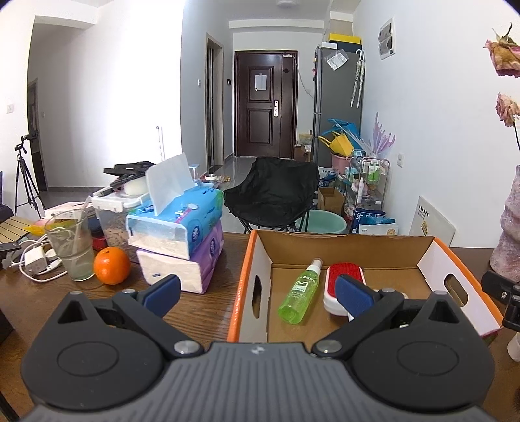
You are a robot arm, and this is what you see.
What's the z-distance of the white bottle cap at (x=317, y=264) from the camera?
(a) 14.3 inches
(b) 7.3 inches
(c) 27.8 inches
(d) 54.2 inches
a
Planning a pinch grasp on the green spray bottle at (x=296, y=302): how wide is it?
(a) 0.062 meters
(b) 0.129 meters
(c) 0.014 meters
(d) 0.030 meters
d
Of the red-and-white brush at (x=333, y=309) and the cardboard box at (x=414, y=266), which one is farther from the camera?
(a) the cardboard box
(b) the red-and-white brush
a
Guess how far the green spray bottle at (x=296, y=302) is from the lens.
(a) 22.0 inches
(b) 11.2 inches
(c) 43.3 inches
b
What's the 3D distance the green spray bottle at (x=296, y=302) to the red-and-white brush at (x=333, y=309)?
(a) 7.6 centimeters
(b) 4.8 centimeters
b
